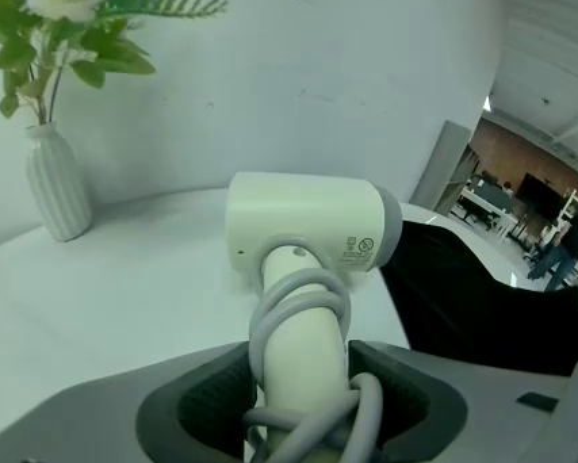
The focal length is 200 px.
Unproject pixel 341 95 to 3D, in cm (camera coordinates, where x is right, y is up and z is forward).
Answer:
(10.4, 28.1, 37.2)

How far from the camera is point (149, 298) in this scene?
0.530 ft

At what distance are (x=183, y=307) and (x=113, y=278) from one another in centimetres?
8.5

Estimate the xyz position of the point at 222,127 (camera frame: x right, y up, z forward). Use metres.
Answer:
(-0.099, 0.155, 0.285)

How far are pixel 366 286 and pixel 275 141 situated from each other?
0.284 m

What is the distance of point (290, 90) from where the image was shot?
308 mm

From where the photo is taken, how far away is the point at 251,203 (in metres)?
0.139

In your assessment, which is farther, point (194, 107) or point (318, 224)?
point (194, 107)

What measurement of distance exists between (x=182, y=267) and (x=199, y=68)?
24.7 cm

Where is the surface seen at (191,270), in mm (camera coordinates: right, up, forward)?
(-99, -38, 196)

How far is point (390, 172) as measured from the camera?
0.693 m

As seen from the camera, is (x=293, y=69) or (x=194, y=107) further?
(x=293, y=69)

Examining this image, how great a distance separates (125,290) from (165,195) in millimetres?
169

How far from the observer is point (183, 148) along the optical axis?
267 millimetres

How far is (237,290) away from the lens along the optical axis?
18.9 centimetres

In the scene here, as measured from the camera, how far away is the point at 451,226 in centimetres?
41.3

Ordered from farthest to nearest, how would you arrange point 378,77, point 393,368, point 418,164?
point 418,164 → point 378,77 → point 393,368

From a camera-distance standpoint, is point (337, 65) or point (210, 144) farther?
point (337, 65)

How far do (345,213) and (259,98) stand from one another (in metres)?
0.261

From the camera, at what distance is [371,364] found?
0.277ft

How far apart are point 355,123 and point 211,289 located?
18.26 inches

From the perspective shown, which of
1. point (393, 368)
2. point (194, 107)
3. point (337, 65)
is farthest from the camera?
point (337, 65)

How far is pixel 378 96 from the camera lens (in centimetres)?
43.3
